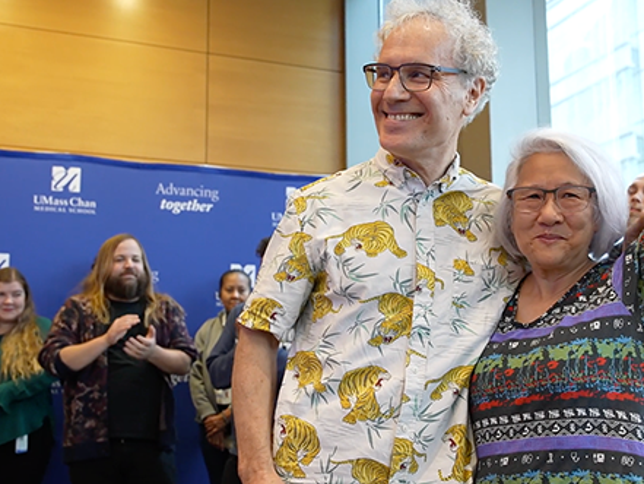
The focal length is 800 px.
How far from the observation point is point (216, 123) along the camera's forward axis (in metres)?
5.51

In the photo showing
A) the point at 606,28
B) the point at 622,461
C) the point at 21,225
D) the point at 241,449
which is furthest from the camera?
the point at 21,225

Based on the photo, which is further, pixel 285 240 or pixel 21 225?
pixel 21 225

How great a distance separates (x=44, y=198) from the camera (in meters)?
4.73

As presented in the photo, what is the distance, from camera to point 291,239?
58.7 inches

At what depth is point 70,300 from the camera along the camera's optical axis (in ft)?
12.5

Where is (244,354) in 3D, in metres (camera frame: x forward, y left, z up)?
(1.47, 0.14, -0.20)

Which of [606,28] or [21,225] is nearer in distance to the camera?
[606,28]

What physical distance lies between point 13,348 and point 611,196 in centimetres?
341

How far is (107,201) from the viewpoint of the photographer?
4.84 meters

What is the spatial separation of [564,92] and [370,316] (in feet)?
9.03

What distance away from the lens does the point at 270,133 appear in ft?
18.5

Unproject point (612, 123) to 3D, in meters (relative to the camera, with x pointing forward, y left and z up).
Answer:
(3.52, -1.29, 0.53)

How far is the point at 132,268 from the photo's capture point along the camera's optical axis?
12.6ft

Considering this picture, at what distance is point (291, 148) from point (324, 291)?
4.28 metres

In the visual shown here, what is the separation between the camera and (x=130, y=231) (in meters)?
4.84

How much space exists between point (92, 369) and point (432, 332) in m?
2.55

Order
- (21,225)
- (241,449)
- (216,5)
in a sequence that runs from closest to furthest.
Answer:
1. (241,449)
2. (21,225)
3. (216,5)

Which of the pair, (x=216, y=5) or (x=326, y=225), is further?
(x=216, y=5)

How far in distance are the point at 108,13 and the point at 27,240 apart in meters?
1.67

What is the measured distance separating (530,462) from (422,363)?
244 millimetres

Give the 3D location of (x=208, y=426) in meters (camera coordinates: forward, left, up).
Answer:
(4.08, 0.57, -0.93)

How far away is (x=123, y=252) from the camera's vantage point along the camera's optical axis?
152 inches
